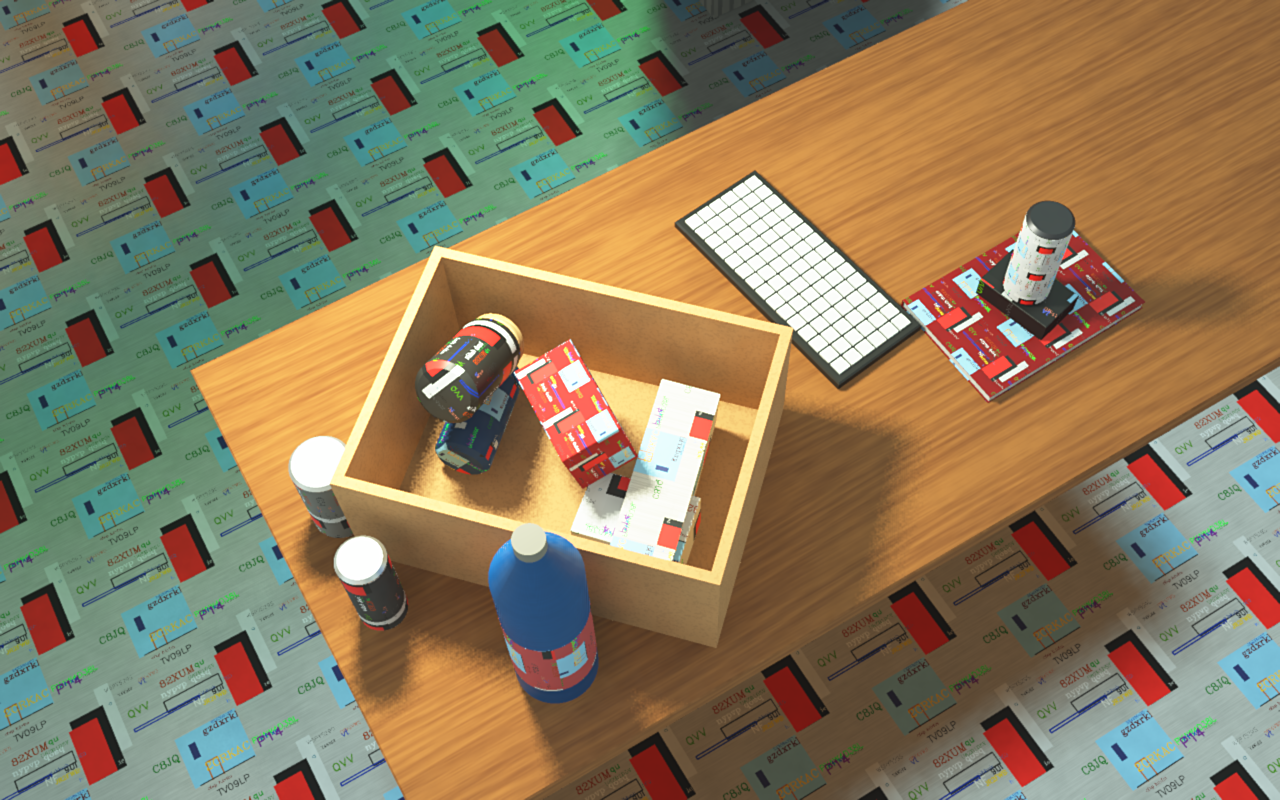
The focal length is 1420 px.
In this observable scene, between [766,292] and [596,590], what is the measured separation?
0.449 m

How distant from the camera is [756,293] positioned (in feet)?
5.570

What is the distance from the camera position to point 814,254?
1.720m

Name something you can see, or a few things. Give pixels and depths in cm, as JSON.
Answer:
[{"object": "can", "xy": [1038, 252], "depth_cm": 155.5}, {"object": "keyboard", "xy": [797, 278], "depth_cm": 170.7}]

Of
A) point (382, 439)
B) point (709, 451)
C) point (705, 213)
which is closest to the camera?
point (382, 439)

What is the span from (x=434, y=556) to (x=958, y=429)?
60.4cm

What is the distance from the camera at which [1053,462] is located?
5.216 feet

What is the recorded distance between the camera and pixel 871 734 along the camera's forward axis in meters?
2.180

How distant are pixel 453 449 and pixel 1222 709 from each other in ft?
4.387

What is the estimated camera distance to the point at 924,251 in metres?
1.739

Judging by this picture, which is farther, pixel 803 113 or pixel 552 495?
pixel 803 113

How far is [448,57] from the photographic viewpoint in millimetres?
2904

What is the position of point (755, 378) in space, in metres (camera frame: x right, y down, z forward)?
(0.128, -0.024, 1.573)

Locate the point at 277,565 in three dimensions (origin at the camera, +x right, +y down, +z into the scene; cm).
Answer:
(-59.8, 27.3, 234.8)

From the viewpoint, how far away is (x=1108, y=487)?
2.379m

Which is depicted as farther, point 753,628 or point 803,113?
point 803,113

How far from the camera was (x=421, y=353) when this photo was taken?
61.31 inches

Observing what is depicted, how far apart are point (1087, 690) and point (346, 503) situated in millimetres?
1297
